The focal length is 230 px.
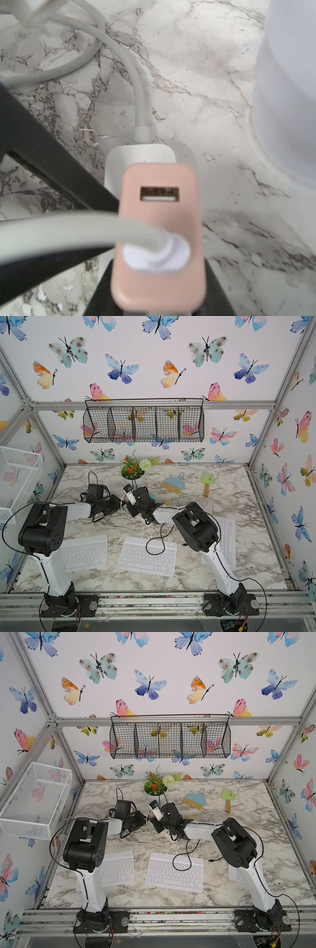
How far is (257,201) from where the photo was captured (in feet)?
0.48

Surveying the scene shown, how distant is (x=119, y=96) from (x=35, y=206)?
96 millimetres

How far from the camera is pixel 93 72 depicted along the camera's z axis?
0.638ft

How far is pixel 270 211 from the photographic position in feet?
0.47

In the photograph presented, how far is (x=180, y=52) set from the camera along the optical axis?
0.675 ft

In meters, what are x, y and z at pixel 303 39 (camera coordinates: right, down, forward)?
(0.055, -0.042, 0.086)

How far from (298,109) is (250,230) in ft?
0.23

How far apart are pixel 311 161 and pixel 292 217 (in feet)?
0.12

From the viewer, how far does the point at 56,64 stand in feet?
0.65

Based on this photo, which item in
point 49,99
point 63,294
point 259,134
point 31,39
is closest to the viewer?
point 63,294

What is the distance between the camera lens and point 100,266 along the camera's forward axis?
126mm

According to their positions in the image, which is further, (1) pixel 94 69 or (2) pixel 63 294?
(1) pixel 94 69

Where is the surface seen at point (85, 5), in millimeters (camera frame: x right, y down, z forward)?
(-78, -151, 234)

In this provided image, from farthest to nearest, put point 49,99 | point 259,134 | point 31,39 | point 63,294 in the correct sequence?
point 31,39
point 49,99
point 259,134
point 63,294

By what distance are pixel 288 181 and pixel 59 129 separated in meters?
0.16

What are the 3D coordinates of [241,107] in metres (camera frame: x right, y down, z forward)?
(0.064, -0.037, 0.178)

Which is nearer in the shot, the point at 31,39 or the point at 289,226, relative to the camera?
the point at 289,226

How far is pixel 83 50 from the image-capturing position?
0.21m

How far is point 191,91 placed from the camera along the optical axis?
185mm

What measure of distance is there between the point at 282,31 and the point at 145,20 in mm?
166

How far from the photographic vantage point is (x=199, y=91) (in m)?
0.19

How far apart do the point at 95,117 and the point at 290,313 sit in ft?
0.53

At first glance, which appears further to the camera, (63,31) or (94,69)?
(63,31)
